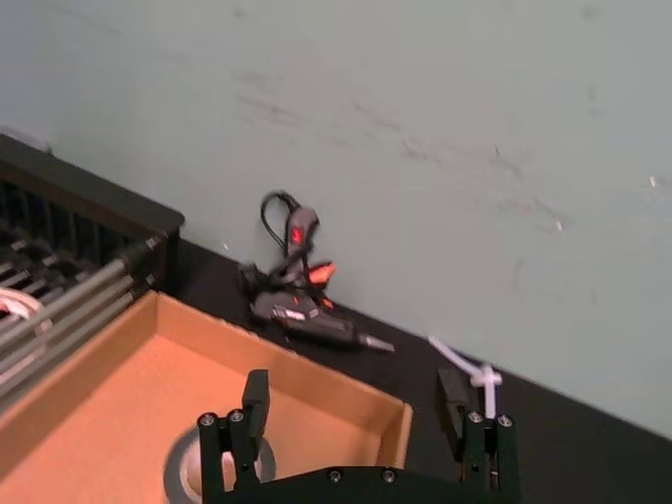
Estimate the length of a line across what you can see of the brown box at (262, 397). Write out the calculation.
Actual span ≈ 21.3 cm
Endpoints: (24, 397), (392, 397)
Span in pixels = 392 − 24 = 368 px
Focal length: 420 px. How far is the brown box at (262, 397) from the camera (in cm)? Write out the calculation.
Depth = focal length × actual span / span in pixels = 420 × 21.3 / 368 = 24.3 cm
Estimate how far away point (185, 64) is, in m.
0.338
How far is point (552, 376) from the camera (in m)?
0.379
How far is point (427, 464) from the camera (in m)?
0.292
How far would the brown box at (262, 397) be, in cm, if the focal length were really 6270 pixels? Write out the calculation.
Depth = focal length × actual span / span in pixels = 6270 × 21.3 / 368 = 362.9 cm
